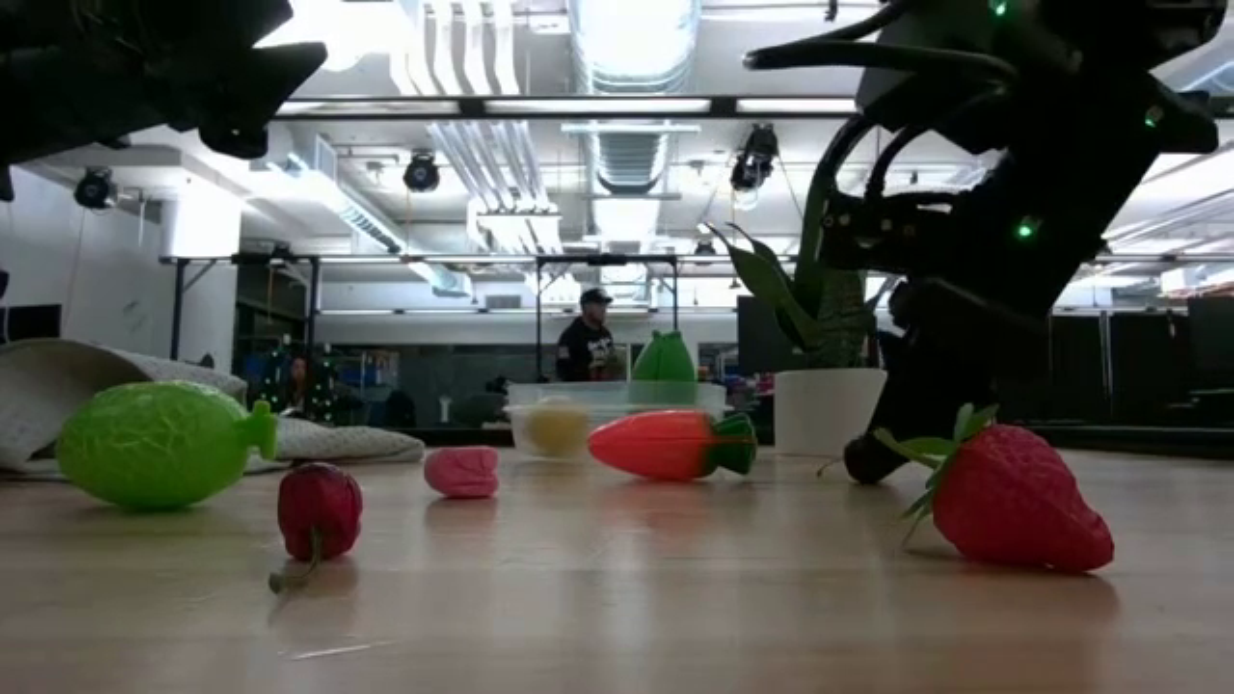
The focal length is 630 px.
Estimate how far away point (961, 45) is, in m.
0.24
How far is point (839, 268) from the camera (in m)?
0.35
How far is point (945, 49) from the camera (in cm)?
23.9
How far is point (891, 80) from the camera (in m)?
0.25
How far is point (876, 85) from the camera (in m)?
0.26
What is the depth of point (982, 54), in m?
0.24
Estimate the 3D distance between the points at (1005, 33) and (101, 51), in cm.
39.7
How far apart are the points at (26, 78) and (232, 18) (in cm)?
11.8
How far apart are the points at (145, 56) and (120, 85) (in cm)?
5.0
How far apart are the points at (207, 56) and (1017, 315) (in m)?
0.41
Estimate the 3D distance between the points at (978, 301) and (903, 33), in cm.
12.0
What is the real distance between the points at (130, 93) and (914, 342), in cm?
43.0
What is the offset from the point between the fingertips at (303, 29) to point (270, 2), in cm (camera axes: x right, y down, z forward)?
-0.4, -0.1, -2.9
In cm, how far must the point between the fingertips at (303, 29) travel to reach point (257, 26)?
3.7
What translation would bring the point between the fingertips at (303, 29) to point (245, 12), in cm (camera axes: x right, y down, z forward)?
-1.5, 0.7, -3.4
